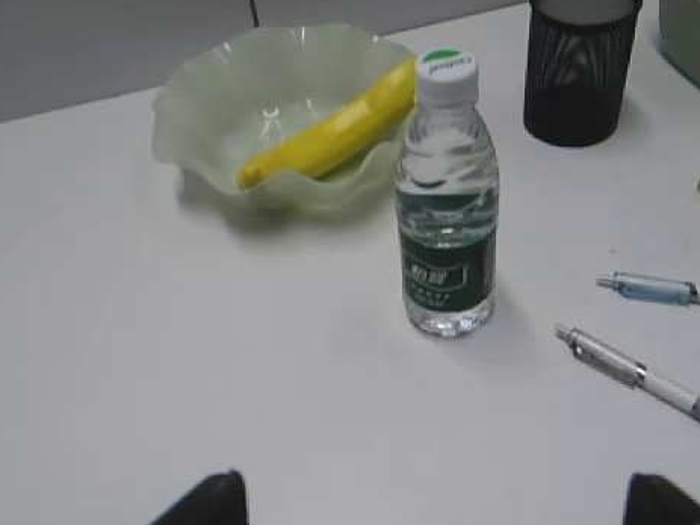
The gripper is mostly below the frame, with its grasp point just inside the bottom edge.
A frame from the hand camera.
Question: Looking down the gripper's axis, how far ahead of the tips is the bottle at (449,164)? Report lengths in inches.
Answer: Estimated 10.9 in.

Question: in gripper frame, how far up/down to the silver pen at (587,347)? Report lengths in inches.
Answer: Move 3.9 in down.

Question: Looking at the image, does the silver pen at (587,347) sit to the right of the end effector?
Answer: yes

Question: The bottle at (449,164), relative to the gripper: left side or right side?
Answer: From what I can see, right.

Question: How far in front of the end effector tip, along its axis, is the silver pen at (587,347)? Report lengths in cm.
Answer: Around 30.9 cm to go.

